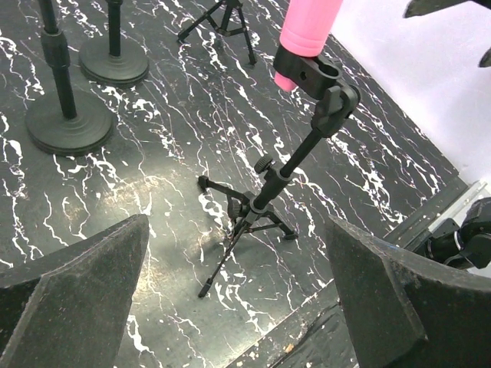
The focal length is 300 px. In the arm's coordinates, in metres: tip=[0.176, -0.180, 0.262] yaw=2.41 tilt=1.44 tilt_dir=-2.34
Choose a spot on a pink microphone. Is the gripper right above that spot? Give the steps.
Pink microphone: at (309, 19)
Spot straight below the gripper: (166, 308)
Gap right in the picture ~ 0.034 m
Gap up in the picture ~ 0.131 m
Picture right, in the arm's axes = (cos(yaw), sin(yaw)) = (cos(2.41), sin(2.41)) = (-0.744, 0.668)
Picture up, in the arm's axes = (-sin(yaw), cos(yaw)) = (-0.668, -0.744)
Move = gap right * picture right + gap up * picture up = 0.034 * (-0.744, 0.668) + 0.131 * (-0.668, -0.744) = (-0.113, -0.075) m
Goal = tip + move = (0.176, -0.180) + (-0.113, -0.075) = (0.063, -0.255) m
Length of the move = sqrt((-0.113)**2 + (-0.075)**2) = 0.136 m
Lined up (within 0.02 m)? 0.136 >= 0.02, so no
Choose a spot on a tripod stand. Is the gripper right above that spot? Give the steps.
Tripod stand: at (314, 74)
Spot straight below the gripper: (166, 308)
Gap right in the picture ~ 0.050 m
Gap up in the picture ~ 0.112 m
Picture right, in the arm's axes = (cos(yaw), sin(yaw)) = (cos(2.41), sin(2.41)) = (-0.744, 0.668)
Picture up, in the arm's axes = (-sin(yaw), cos(yaw)) = (-0.668, -0.744)
Move = gap right * picture right + gap up * picture up = 0.050 * (-0.744, 0.668) + 0.112 * (-0.668, -0.744) = (-0.112, -0.050) m
Goal = tip + move = (0.176, -0.180) + (-0.112, -0.050) = (0.064, -0.230) m
Length of the move = sqrt((-0.112)**2 + (-0.050)**2) = 0.123 m
Lined up (within 0.02 m)? 0.123 >= 0.02, so no
